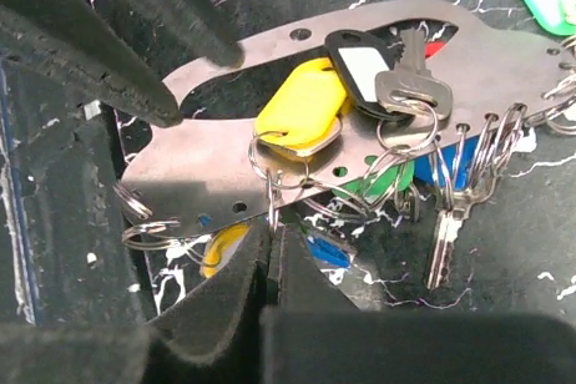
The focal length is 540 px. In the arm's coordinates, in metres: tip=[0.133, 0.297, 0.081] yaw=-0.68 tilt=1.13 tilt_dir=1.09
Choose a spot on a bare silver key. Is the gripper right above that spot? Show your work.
Bare silver key: at (404, 84)
Where the gripper would land: (343, 249)
Gap right in the image ≈ 0.035 m
Gap up in the image ≈ 0.046 m
Image right, in the arm's axes = (cos(yaw), sin(yaw)) = (cos(-0.68), sin(-0.68)) = (0.778, -0.629)
Image up, in the arm's axes = (-sin(yaw), cos(yaw)) = (0.629, 0.778)
Move = gap right * image right + gap up * image up = 0.035 * (0.778, -0.629) + 0.046 * (0.629, 0.778) = (0.056, 0.014) m
Target = tip + move = (0.133, 0.297) + (0.056, 0.014) = (0.189, 0.311) m
Length of the move = sqrt(0.056^2 + 0.014^2) = 0.058 m
Lined up (within 0.02 m)? 0.058 >= 0.02, so no
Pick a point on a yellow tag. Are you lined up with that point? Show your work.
Yellow tag: at (294, 121)
Where the gripper would land: (343, 249)
Gap right in the image ≈ 0.005 m (measured in the arm's xy plane; from this camera angle, the point appears left of the landing spot)
Gap up in the image ≈ 0.034 m
Image right, in the arm's axes = (cos(yaw), sin(yaw)) = (cos(-0.68), sin(-0.68)) = (0.778, -0.629)
Image up, in the arm's axes = (-sin(yaw), cos(yaw)) = (0.629, 0.778)
Move = gap right * image right + gap up * image up = 0.005 * (0.778, -0.629) + 0.034 * (0.629, 0.778) = (0.025, 0.023) m
Target = tip + move = (0.133, 0.297) + (0.025, 0.023) = (0.158, 0.320) m
Length of the move = sqrt(0.025^2 + 0.023^2) = 0.034 m
Lined up (within 0.02 m)? 0.034 >= 0.02, so no
